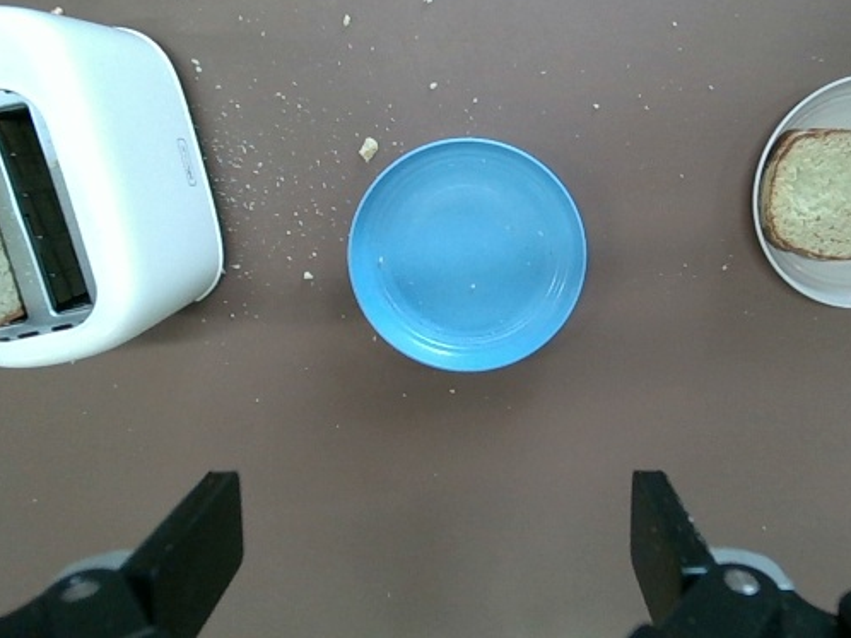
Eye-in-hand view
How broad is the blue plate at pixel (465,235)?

196 millimeters

